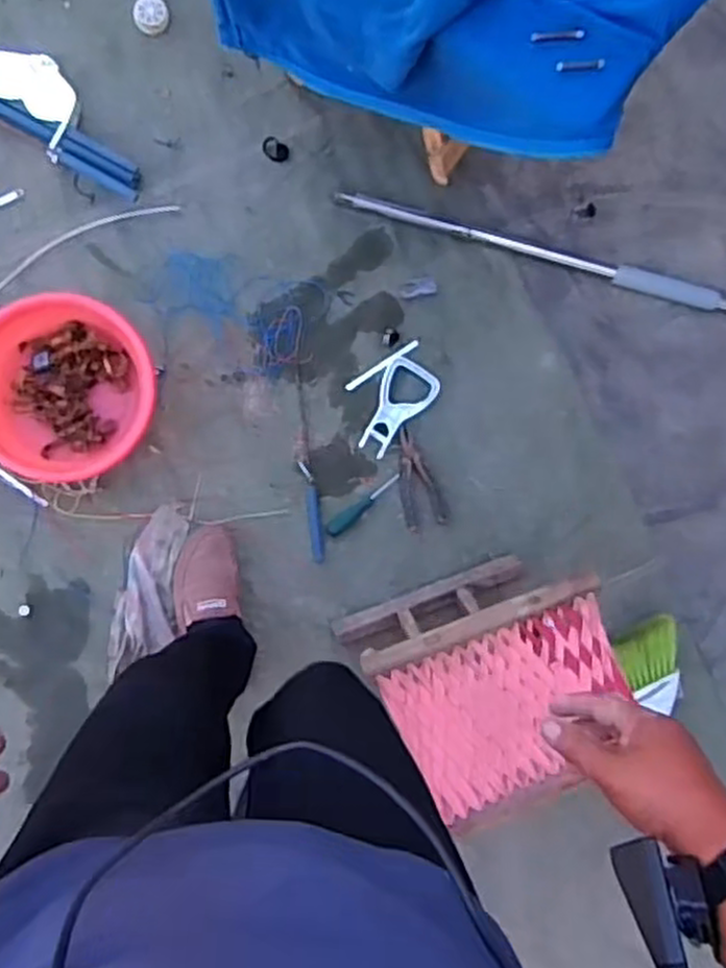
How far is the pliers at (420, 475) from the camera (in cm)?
126.0
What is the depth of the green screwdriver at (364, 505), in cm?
126.2
